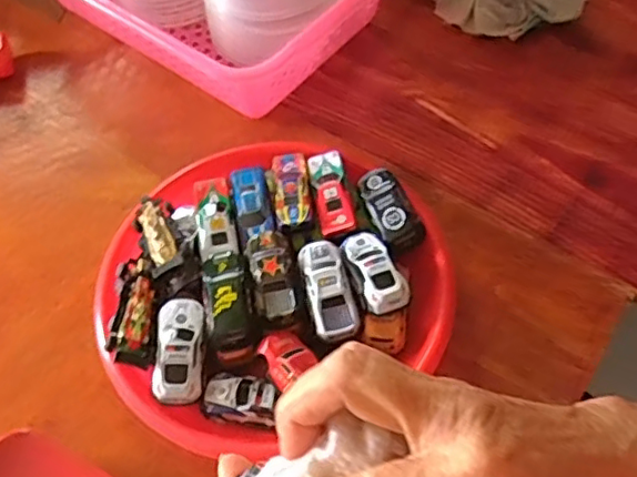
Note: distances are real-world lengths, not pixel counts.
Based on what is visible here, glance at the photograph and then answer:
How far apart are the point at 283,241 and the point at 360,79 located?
19.9cm

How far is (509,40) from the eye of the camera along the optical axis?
0.570 meters

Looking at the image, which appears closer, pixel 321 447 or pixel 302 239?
pixel 321 447

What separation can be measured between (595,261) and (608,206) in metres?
0.050

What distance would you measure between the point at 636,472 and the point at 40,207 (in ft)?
1.425

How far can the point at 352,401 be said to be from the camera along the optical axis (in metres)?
0.227

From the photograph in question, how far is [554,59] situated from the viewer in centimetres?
55.5

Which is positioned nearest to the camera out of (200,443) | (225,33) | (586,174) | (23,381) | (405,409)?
(405,409)

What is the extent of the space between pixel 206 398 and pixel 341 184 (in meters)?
0.168

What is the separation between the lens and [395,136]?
1.711ft

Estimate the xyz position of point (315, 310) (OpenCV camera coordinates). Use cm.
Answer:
(-0.2, 4.4, 40.6)

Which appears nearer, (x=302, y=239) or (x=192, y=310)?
(x=192, y=310)

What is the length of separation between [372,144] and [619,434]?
318 millimetres

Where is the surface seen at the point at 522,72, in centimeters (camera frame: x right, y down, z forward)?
(17.0, -13.8, 55.1)

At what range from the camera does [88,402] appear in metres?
0.418

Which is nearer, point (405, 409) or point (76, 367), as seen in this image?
point (405, 409)

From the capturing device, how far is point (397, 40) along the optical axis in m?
0.578

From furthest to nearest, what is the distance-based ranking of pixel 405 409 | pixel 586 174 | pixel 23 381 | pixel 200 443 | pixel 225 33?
pixel 225 33
pixel 586 174
pixel 23 381
pixel 200 443
pixel 405 409

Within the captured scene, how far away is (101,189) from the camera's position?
1.672 feet

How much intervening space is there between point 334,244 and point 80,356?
0.184m

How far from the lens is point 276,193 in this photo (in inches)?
18.10

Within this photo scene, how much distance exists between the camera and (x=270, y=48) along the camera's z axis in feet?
1.793

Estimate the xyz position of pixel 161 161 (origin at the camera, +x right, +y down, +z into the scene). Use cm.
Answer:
(-12.3, -6.1, 52.0)
